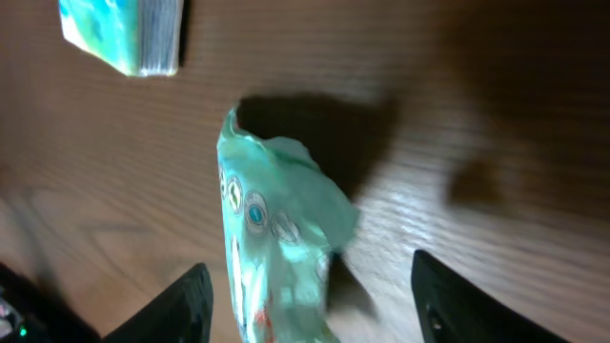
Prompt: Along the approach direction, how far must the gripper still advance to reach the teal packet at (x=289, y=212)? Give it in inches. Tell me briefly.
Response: Close to 0.6 inches.

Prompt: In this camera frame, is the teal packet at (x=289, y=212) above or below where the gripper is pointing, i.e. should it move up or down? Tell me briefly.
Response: Needs to go up.

